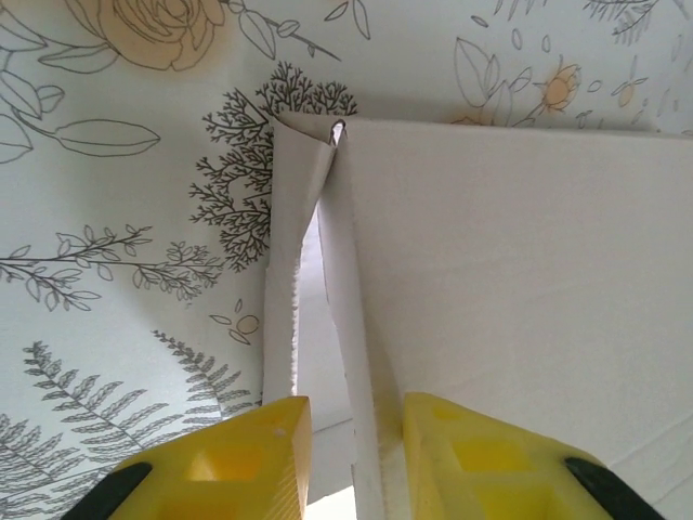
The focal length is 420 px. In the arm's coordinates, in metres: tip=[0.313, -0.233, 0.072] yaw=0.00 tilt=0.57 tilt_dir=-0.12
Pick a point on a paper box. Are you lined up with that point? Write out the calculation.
Paper box: pixel (521, 281)
Going straight down, the gripper lands at: (356, 412)
Error right in the picture ≈ 0.059 m
Error up in the picture ≈ 0.012 m
Picture right, in the arm's axes = (cos(yaw), sin(yaw)) = (cos(0.00), sin(0.00)) = (1.000, 0.000)
Picture up, in the arm's axes = (-sin(yaw), cos(yaw)) = (0.000, 1.000)
Move = error right × picture right + error up × picture up = 0.059 × (1.000, 0.000) + 0.012 × (0.000, 1.000) = (0.059, 0.012) m
Goal = tip + move = (0.313, -0.233) + (0.059, 0.012) = (0.372, -0.221) m
Length of the move = √(0.059² + 0.012²) = 0.060 m
Lined up (within 0.02 m)? 0.060 ≥ 0.02, so no
